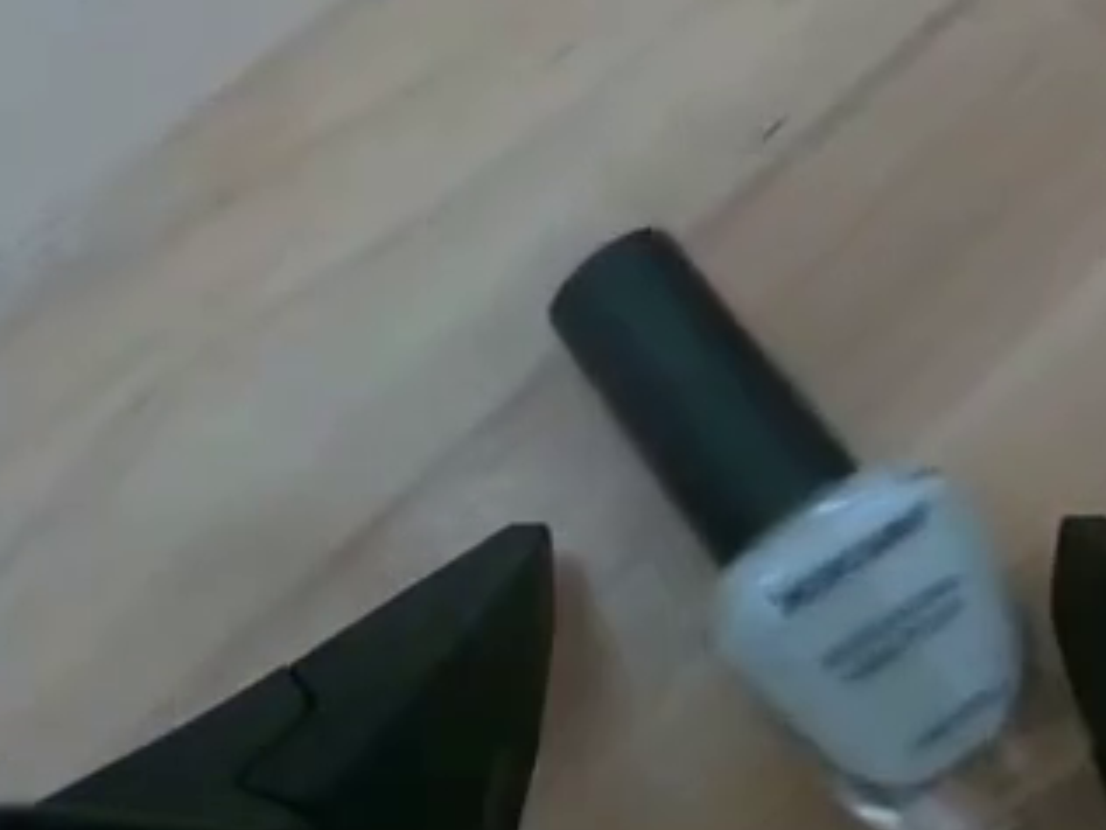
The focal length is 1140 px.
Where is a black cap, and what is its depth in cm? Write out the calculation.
Location: (743, 450)
Edge pixels: (628, 433), (754, 340)
Apparent size = sqrt((754 - 628)^2 + (433 - 340)^2) = 157 px
Physical size ≈ 1.6 cm
Distance from the camera = focal length * physical size / apparent size = 1140 * 1.6 / 157 = 11.6 cm
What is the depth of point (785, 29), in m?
0.136
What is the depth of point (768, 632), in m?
0.101
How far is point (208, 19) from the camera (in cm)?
14.0
